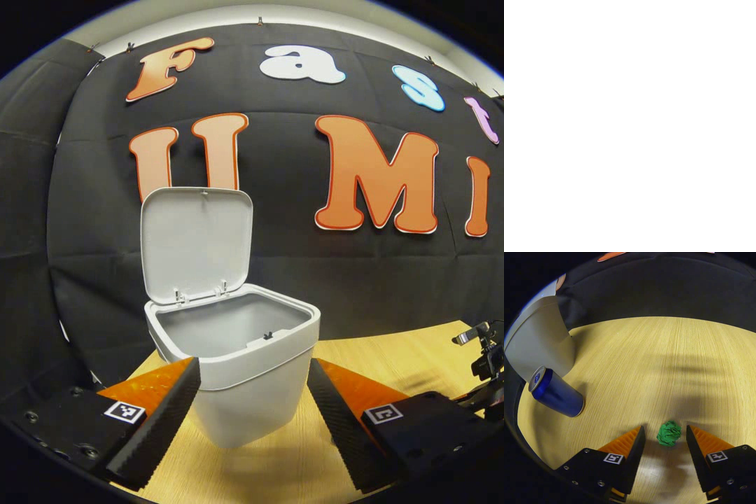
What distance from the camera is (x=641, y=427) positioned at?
14.2 centimetres

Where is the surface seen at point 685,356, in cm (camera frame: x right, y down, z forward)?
(11.7, -5.5, 21.6)

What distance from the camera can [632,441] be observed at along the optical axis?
10.7 centimetres

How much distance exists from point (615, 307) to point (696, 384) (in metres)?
0.480

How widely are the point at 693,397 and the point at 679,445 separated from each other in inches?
3.63

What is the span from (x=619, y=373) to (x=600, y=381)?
4.9 cm

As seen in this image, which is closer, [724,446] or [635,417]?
[724,446]

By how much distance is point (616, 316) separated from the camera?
456mm

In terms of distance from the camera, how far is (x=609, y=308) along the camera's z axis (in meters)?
0.422

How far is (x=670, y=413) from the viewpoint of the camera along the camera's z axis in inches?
6.21

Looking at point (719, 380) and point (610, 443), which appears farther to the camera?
point (719, 380)

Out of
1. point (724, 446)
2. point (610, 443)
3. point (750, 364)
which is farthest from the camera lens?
point (750, 364)

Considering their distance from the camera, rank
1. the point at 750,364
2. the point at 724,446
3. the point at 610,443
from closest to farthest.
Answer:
the point at 724,446
the point at 610,443
the point at 750,364

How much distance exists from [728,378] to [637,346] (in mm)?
229

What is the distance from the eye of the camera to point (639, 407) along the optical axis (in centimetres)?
18.0

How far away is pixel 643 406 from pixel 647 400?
0.046 feet

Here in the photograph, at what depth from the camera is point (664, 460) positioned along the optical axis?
11.5cm

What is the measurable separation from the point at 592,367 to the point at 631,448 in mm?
239

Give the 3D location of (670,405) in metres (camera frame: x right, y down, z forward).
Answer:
(0.063, 0.051, 0.165)

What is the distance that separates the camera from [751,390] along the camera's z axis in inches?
4.69

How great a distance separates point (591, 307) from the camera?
0.430 meters

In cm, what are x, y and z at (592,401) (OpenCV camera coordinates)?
(-8.0, 5.2, 21.8)
